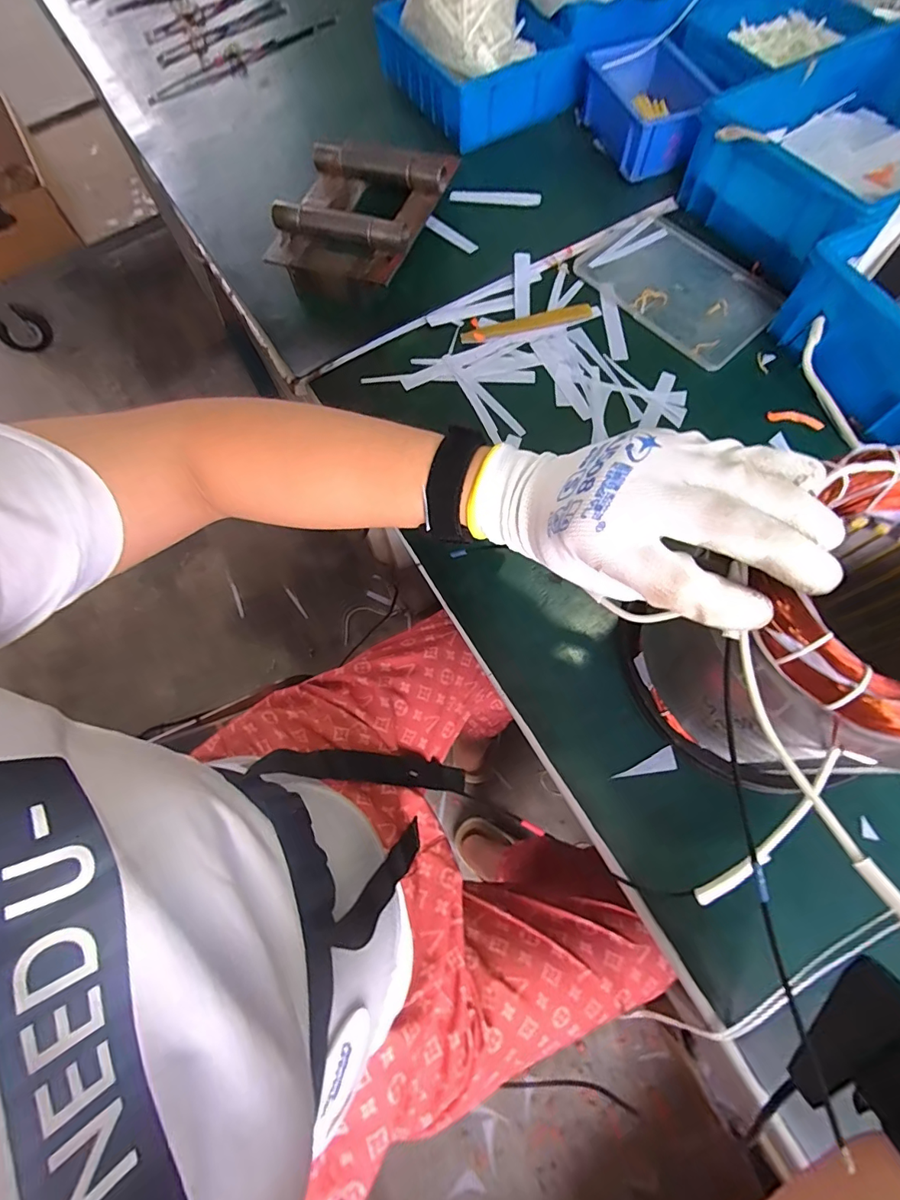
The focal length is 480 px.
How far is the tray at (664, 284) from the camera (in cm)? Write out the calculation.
Edges: (603, 237), (754, 340)
Real span ≈ 18.4 cm
Apparent span = √((754 − 603)² + (340 − 237)²) = 183 px
Depth = focal length × real span ÷ apparent span = 480 × 18.4 ÷ 183 = 48.3 cm
